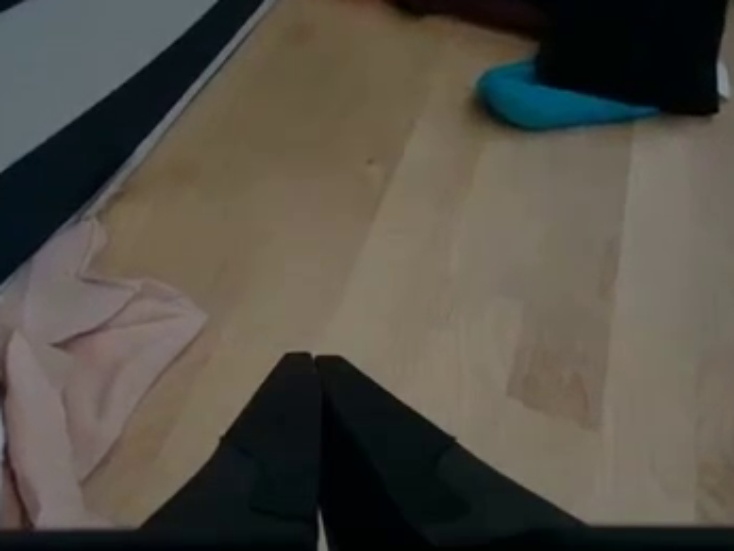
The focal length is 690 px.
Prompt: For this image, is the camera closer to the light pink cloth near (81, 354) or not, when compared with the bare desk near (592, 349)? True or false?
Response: true

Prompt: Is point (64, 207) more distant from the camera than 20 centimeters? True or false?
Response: true

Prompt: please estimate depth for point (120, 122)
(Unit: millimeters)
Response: about 309 millimeters

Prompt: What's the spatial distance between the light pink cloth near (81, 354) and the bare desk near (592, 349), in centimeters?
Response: about 24.2 centimeters

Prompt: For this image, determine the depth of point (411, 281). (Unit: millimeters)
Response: about 358 millimeters

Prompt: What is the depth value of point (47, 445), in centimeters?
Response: about 22.7 centimeters

